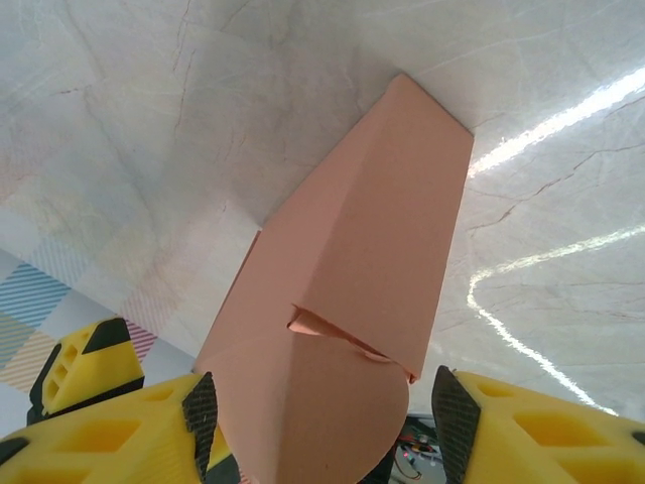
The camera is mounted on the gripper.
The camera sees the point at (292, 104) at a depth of 17.8 cm.
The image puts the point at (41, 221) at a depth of 44.0 cm.
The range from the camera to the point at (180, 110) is 20.9 cm.
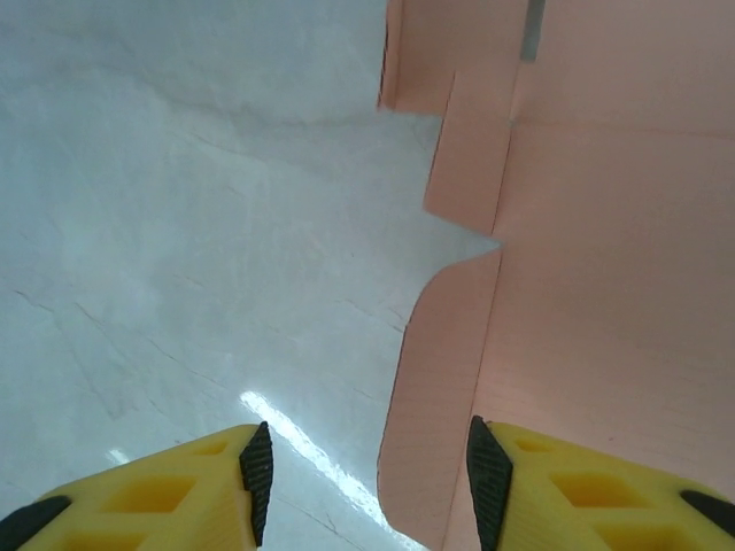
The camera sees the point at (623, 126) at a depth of 13.7 cm.
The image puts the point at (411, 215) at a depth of 15.8 cm.
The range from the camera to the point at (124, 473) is 6.9 cm.
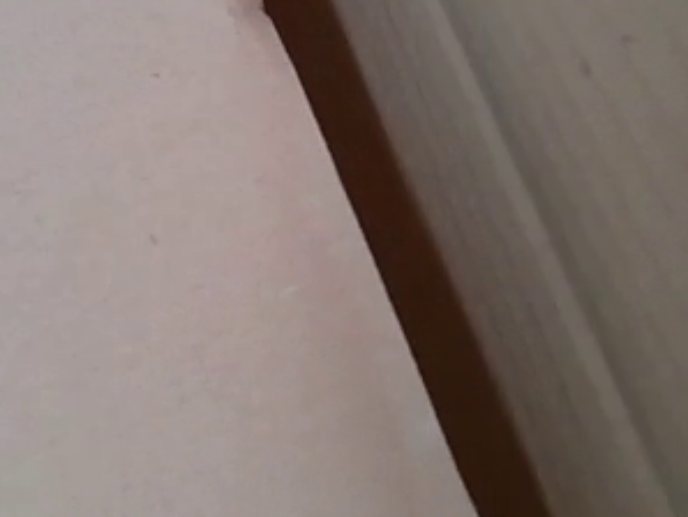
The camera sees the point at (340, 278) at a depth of 6.6 cm.
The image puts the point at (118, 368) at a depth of 6.3 cm.
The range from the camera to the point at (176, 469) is 6.0 cm.
